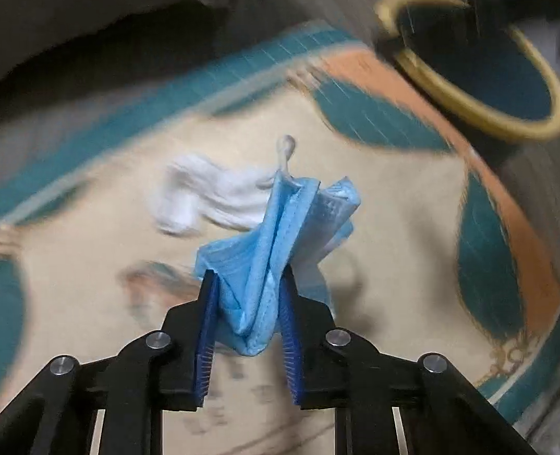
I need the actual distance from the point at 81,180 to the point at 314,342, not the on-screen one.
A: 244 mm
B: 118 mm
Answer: A: 244 mm
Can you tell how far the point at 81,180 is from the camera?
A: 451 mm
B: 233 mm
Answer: B: 233 mm
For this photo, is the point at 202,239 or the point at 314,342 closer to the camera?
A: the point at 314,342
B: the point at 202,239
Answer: A: the point at 314,342
